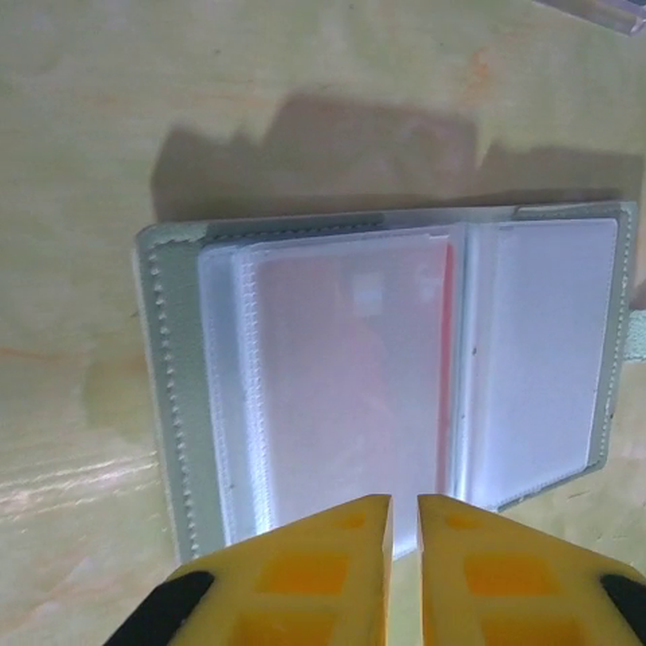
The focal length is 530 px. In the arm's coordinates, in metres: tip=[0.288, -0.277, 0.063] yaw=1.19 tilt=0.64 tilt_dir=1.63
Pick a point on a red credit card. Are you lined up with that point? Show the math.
Red credit card: at (351, 365)
Where the gripper would land if lowered vertically: (317, 414)
Error right in the image ≈ 0.010 m
Error up in the image ≈ 0.010 m
Image right, in the arm's axes = (cos(yaw), sin(yaw)) = (cos(1.19), sin(1.19)) = (0.372, 0.928)
Image up, in the arm's axes = (-sin(yaw), cos(yaw)) = (-0.928, 0.372)
Move = error right · image right + error up · image up = 0.010 · (0.372, 0.928) + 0.010 · (-0.928, 0.372) = (-0.006, 0.013) m
Goal = tip + move = (0.288, -0.277) + (-0.006, 0.013) = (0.282, -0.264) m
Distance to move = √((-0.006)² + 0.013²) = 0.014 m
Lined up (within 0.02 m)? 0.014 < 0.02, so yes
